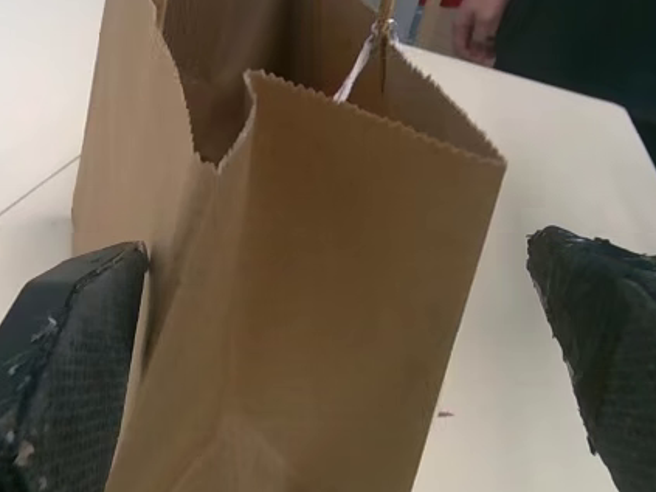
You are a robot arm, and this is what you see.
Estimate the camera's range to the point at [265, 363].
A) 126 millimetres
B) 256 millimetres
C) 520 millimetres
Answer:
A
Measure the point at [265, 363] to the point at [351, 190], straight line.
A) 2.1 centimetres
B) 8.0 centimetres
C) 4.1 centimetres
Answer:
C
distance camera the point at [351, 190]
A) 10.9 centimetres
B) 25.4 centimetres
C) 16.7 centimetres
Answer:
A
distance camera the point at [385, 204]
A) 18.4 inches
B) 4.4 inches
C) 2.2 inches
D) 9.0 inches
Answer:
B
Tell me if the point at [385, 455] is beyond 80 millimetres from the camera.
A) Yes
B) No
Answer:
A
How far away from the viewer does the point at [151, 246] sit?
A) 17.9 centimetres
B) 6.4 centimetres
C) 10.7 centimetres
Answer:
C
